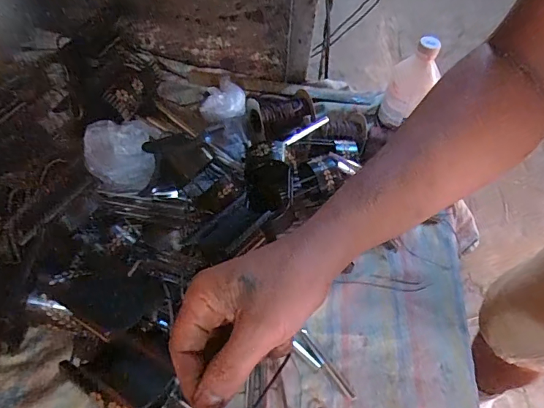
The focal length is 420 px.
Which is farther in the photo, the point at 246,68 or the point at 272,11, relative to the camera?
the point at 246,68

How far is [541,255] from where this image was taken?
566 millimetres

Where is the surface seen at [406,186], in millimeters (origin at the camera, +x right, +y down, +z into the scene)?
(95, -13, 296)

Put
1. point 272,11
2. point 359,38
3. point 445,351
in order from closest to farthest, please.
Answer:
point 445,351, point 272,11, point 359,38

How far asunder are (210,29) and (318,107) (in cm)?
21.0

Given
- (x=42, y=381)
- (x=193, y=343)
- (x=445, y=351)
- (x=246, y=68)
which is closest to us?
(x=193, y=343)

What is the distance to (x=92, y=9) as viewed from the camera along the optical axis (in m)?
0.626

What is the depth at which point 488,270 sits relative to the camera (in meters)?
1.203

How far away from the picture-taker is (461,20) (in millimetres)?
1424

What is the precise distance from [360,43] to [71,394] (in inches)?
51.24

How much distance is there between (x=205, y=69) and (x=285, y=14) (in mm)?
161

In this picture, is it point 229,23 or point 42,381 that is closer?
point 42,381

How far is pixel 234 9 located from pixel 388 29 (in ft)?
3.306

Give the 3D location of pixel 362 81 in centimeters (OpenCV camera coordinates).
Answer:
(25.2, -34.2, 117.2)

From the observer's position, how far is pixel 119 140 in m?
0.558

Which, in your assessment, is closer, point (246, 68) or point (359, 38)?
point (246, 68)

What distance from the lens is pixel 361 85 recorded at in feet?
3.821

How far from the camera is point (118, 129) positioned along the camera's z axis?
1.843 feet

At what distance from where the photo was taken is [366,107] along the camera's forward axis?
0.709m

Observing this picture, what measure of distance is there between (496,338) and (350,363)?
296mm

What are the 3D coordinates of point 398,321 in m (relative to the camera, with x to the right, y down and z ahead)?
(0.159, 0.148, 0.530)

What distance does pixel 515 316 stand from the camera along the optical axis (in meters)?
0.590

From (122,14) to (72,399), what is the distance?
52.8 centimetres
